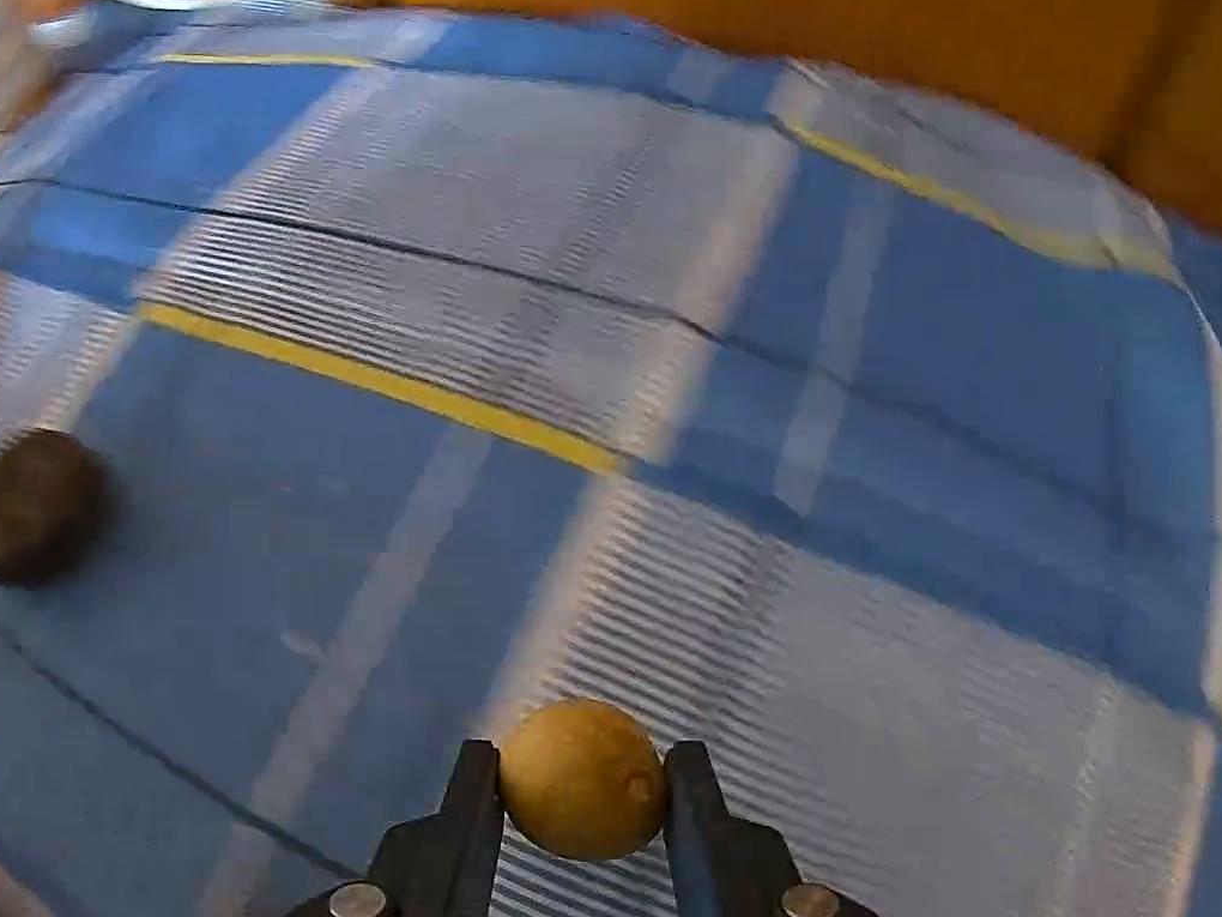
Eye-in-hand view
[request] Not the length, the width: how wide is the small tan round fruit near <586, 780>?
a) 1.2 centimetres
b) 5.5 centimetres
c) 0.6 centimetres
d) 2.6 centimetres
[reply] d
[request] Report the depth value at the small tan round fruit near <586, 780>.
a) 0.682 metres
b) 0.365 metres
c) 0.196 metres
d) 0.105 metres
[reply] d
